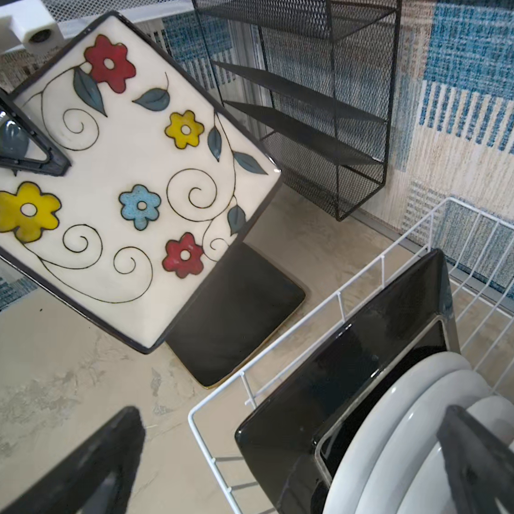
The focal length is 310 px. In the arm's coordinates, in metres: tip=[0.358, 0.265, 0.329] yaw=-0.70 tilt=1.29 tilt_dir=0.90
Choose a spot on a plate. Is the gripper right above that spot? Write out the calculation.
Plate: at (383, 418)
Going straight down, the gripper lands: below the image
Gap right in the image ≈ 0.056 m
Gap up in the image ≈ 0.047 m
Image right, in the arm's axes = (cos(yaw), sin(yaw)) = (cos(-0.70), sin(-0.70)) = (0.765, -0.644)
Image up, in the arm's axes = (-sin(yaw), cos(yaw)) = (0.644, 0.765)
Move = gap right · image right + gap up · image up = 0.056 · (0.765, -0.644) + 0.047 · (0.644, 0.765) = (0.073, 0.000) m
Goal = tip + move = (0.358, 0.265) + (0.073, 0.000) = (0.431, 0.265) m
Distance to move = √(0.073² + 0.000²) = 0.073 m
Lined up (within 0.02 m)? 0.073 ≥ 0.02, so no
